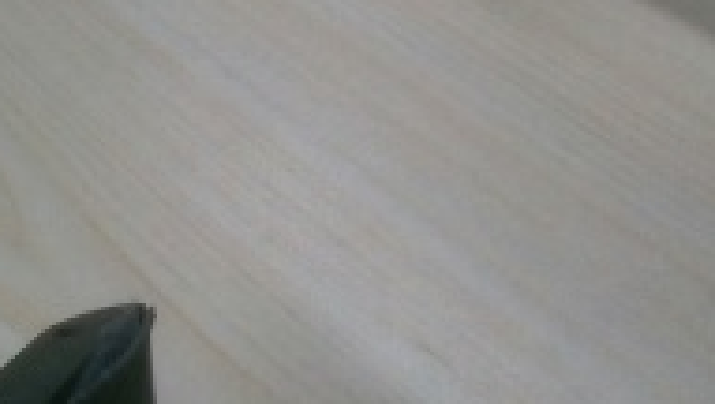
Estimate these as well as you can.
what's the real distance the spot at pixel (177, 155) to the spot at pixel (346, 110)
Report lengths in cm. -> ~3.3 centimeters
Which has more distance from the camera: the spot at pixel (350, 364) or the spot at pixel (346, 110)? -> the spot at pixel (346, 110)
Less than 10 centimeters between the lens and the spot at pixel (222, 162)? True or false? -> false
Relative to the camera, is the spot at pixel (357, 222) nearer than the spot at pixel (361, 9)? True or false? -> true
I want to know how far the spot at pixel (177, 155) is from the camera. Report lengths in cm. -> ~15.6 centimeters
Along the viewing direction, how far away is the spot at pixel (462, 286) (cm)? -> ~13.6 centimeters
